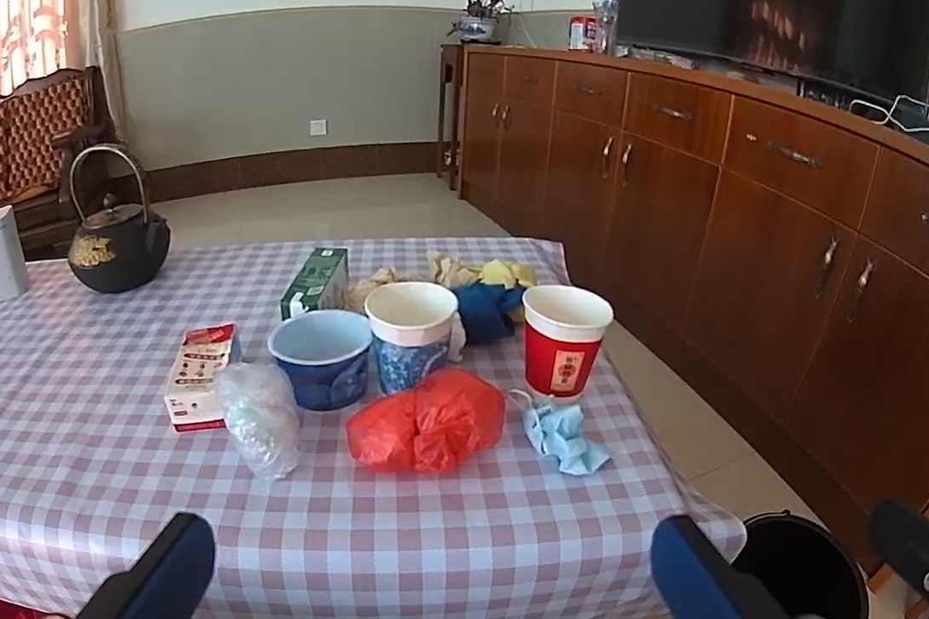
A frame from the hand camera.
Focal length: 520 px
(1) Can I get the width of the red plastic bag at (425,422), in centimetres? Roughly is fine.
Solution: 6cm wide.
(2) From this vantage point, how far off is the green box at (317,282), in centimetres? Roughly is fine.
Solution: 49cm or so.
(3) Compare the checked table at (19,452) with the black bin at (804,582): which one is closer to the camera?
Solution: The checked table is closer.
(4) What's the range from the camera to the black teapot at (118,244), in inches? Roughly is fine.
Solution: Its depth is about 22in.
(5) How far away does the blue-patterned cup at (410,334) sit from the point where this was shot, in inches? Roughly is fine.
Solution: The blue-patterned cup at (410,334) sits about 14in away.
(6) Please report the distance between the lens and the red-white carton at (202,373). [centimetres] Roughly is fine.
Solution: The depth is 40cm.
